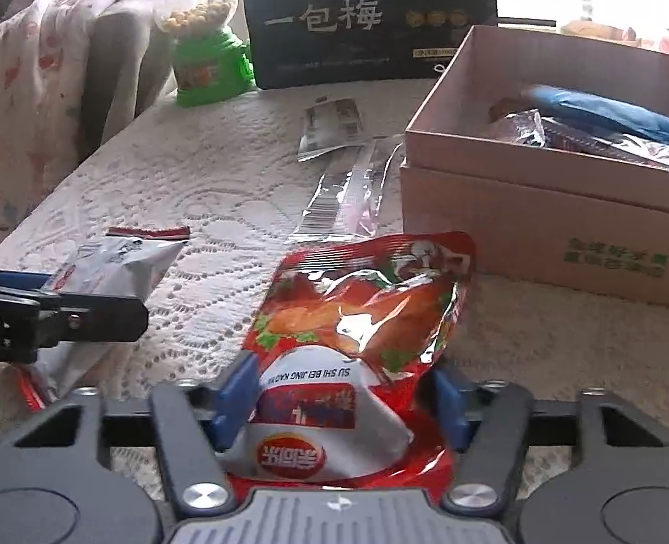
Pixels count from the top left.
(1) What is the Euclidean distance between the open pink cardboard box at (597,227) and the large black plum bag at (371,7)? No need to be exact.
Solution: around 31 cm
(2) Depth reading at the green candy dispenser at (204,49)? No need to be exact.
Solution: around 40 cm
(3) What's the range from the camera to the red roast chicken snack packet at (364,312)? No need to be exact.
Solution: around 13 cm
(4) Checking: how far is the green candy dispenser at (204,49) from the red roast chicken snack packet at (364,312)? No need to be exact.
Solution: around 38 cm
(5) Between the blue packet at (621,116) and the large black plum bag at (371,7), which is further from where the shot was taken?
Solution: the large black plum bag
